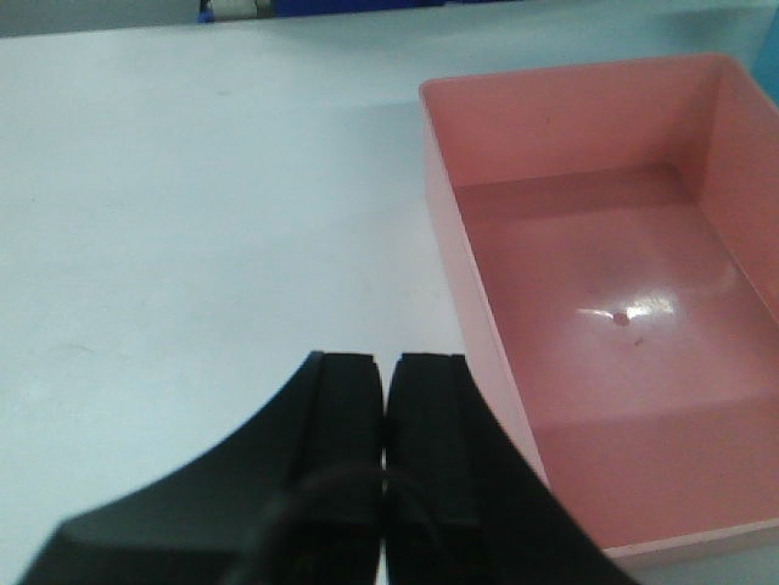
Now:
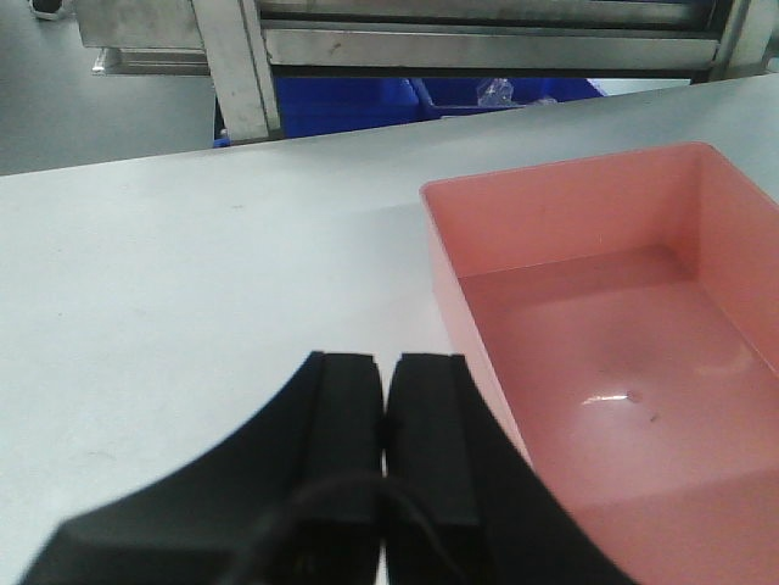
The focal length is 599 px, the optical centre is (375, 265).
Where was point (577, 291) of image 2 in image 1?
[575, 208]
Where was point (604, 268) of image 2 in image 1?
[605, 185]
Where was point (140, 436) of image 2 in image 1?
[119, 332]
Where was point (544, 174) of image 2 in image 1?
[556, 80]
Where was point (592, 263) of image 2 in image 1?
[593, 179]
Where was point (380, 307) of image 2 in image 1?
[370, 213]
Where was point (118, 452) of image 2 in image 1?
[97, 347]
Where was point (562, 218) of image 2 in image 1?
[569, 129]
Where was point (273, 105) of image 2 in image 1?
out of view
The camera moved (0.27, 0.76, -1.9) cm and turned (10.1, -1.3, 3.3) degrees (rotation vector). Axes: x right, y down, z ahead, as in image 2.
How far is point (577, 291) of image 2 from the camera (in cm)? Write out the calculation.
Match in image 1: (575, 208)
Lens distortion: small
Corrected for the turn = (575, 208) rotated by (-10.1, 1.3, -3.3) degrees = (589, 302)
Disparity in x = 589 - 577 = 12 px
Pixels from centre = 589 - 375 = 214 px
Depth = (focal length * move right - pixels from centre * move ahead) / disparity = (599 * 0.27 - 214 * (-1.9)) / 12 = (161.73 - (-406.6)) / 12 = 568.33 / 12 = 47.4 cm
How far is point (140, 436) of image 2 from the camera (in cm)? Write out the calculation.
Match in image 1: (119, 332)
Lens distortion: small
Corrected for the turn = (119, 332) rotated by (-10.1, 1.3, -3.3) degrees = (133, 456)
Disparity in y = 456 - 436 = 20 px
Pixels from centre = 456 - 265 = 191 px
Depth = (focal length * move down - pixels from centre * move ahead) / disparity = (599 * 0.76 - 191 * (-1.9)) / 20 = (455.24 - (-362.9)) / 20 = 818.14 / 20 = 40.9 cm
